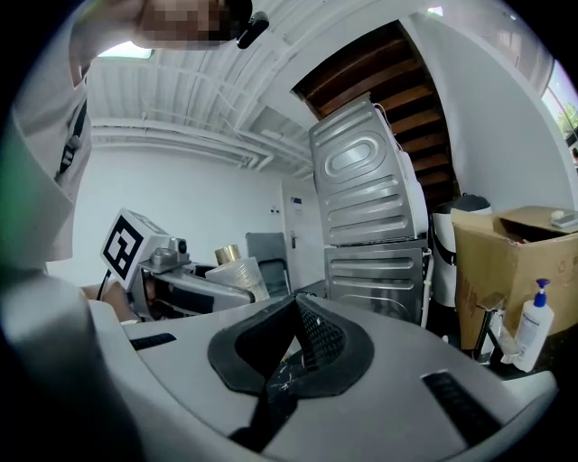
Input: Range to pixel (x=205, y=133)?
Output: 4.1 feet
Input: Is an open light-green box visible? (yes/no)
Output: No
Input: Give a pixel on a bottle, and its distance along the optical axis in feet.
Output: (x=237, y=272), 0.5 feet
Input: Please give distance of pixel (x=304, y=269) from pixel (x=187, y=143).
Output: 9.2 feet
